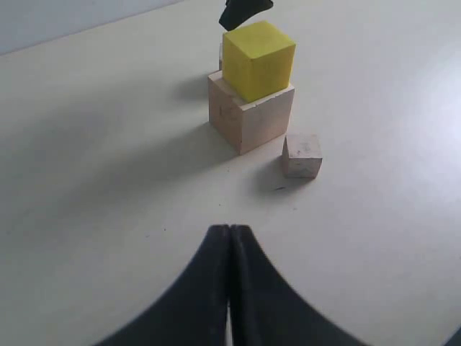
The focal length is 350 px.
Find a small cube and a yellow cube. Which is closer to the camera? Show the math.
Small cube: pixel (301, 155), depth ≈ 42.1 cm
Yellow cube: pixel (258, 53), depth ≈ 37.8 cm
Comparison: 37.8 < 42.1
Closer to the camera: yellow cube
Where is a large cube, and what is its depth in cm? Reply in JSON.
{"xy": [247, 125], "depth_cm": 43.3}
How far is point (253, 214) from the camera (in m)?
0.412
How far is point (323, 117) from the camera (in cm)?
52.1
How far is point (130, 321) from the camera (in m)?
0.335
